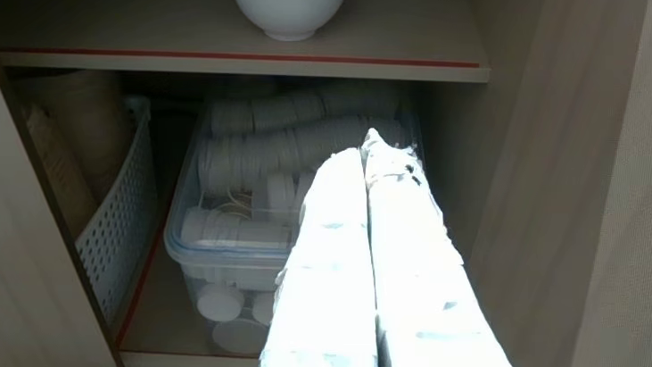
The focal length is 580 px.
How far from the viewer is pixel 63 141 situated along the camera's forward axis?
26.77 inches

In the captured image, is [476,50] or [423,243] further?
[476,50]

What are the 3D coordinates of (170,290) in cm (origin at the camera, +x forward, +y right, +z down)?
(82.1, -22.3, 15.3)

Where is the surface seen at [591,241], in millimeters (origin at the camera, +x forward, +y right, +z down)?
(339, 156, 34)

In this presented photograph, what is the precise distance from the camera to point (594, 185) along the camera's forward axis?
0.335m

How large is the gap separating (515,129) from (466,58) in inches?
4.83

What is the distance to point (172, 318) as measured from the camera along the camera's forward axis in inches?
31.18

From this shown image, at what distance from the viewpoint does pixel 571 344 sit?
1.206 feet

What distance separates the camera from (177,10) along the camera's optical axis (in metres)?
0.612

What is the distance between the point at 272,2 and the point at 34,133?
0.956 ft

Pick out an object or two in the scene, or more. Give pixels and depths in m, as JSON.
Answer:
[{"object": "perforated white basket", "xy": [123, 220], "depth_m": 0.785}]

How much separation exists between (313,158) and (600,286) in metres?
0.477

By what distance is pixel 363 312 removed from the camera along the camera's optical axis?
0.285 feet

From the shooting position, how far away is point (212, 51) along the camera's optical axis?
548 mm

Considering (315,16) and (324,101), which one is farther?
(324,101)

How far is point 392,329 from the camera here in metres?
0.084

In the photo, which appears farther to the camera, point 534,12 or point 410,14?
point 410,14

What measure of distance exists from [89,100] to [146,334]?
0.321 m
